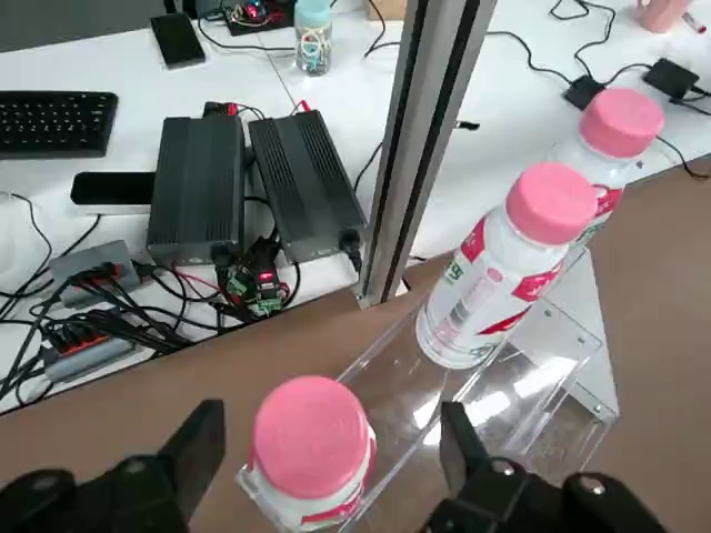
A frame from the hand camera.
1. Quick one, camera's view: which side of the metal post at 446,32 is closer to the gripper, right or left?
left
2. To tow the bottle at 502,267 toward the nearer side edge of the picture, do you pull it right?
yes
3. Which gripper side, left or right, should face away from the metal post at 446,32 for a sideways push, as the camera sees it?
left
